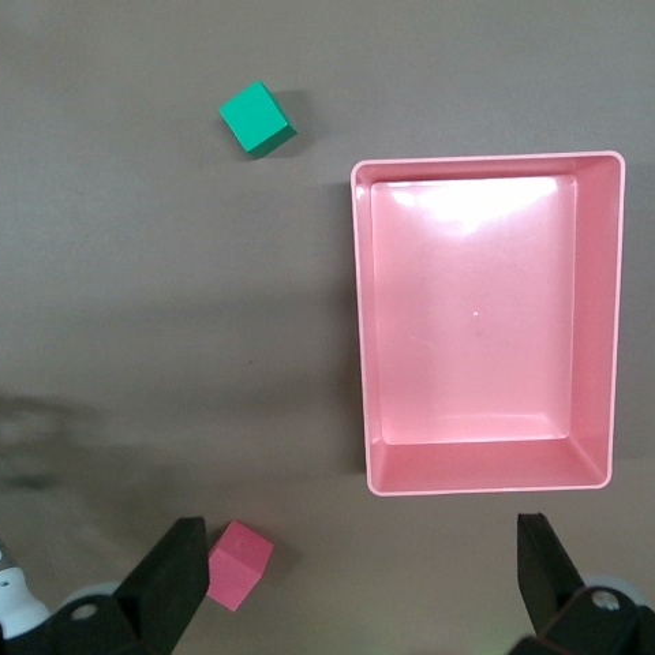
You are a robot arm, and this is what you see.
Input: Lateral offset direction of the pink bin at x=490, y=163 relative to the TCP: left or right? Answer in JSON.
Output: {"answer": "right"}
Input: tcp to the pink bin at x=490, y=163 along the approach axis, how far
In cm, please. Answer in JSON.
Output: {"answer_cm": 33.2}
